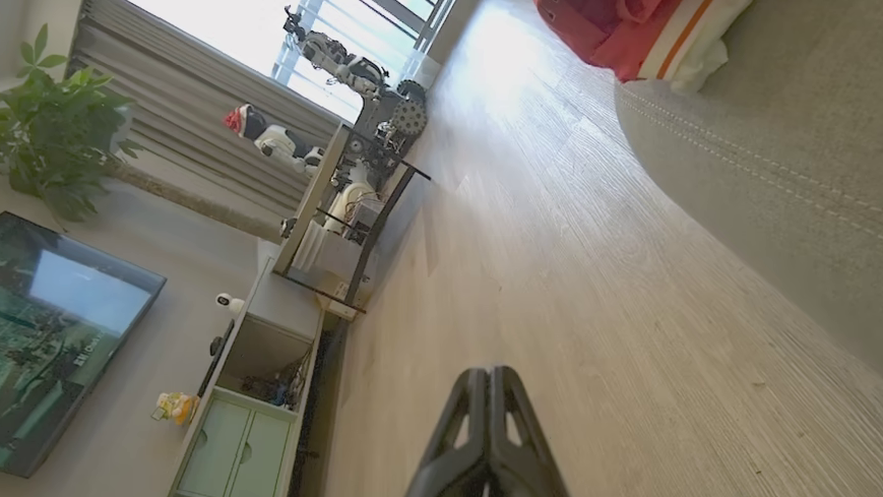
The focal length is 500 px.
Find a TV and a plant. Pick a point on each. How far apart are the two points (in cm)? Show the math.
TV: pixel (53, 302), depth ≈ 233.9 cm
Plant: pixel (49, 124), depth ≈ 295.2 cm
Gap in the image plane ≈ 120.4 cm
Depth gap = 295.2 − 233.9 = 61.3 cm
Distance = √(gap in the image plane² + depth gap²) = √(120.4² + 61.3²) = 135.1 cm
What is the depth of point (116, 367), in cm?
229.2
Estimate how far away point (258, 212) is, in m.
3.27
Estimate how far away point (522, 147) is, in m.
1.53
